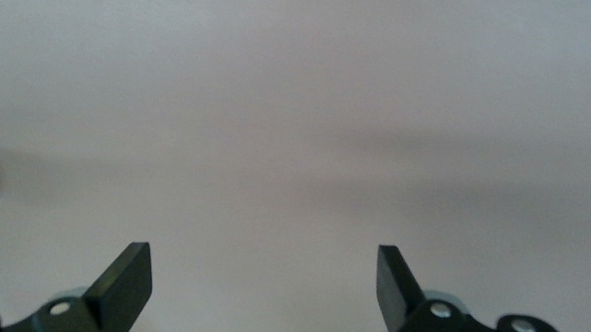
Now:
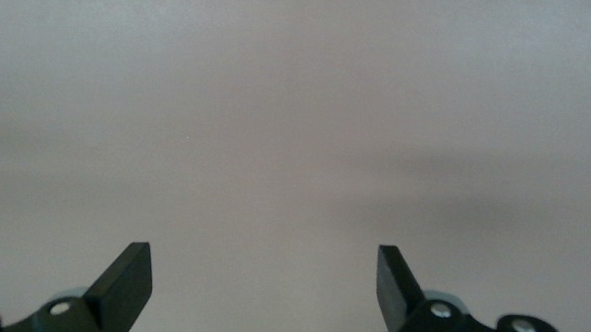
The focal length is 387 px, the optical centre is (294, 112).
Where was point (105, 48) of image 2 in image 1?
[186, 50]
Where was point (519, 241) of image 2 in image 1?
[587, 242]
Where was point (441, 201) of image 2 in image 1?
[510, 202]
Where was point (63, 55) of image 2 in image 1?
[144, 57]
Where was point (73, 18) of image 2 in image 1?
[155, 21]
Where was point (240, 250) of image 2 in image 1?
[311, 247]
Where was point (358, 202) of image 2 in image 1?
[428, 202]
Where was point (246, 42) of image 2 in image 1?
[324, 45]
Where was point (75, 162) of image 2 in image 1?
[154, 160]
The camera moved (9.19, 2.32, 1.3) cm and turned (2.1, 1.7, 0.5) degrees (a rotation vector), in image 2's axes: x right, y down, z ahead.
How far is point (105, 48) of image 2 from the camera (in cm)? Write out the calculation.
Match in image 1: (186, 50)
Lens distortion: small
Corrected for the turn = (186, 50) rotated by (-2.1, -1.7, -0.5) degrees = (174, 65)
Shift in x = 174 - 105 = 69 px
Pixels from centre = 174 - 294 = -120 px
Depth = (focal length * move right - pixels from centre * move ahead) / shift = (387 * 9.19 - (-120) * 1.3) / 69 = (3556.53 - (-156)) / 69 = 3712.53 / 69 = 53.8 cm
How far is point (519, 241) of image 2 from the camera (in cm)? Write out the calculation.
Match in image 1: (587, 242)
Lens distortion: small
Corrected for the turn = (587, 242) rotated by (-2.1, -1.7, -0.5) degrees = (574, 252)
Shift in x = 574 - 519 = 55 px
Pixels from centre = 574 - 294 = 280 px
Depth = (focal length * move right - pixels from centre * move ahead) / shift = (387 * 9.19 - 280 * 1.3) / 55 = (3556.53 - 364) / 55 = 3192.53 / 55 = 58.0 cm
